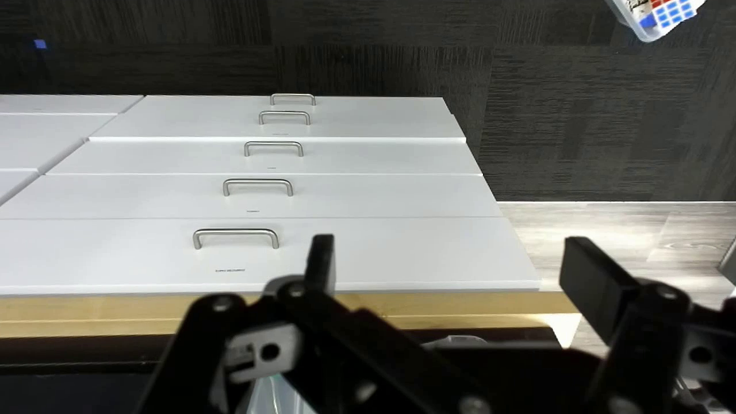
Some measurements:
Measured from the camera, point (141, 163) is 776 millimetres away.
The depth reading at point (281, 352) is 115 millimetres.
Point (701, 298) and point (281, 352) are 2211 millimetres apart.
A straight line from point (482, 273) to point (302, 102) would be 712 millimetres long.
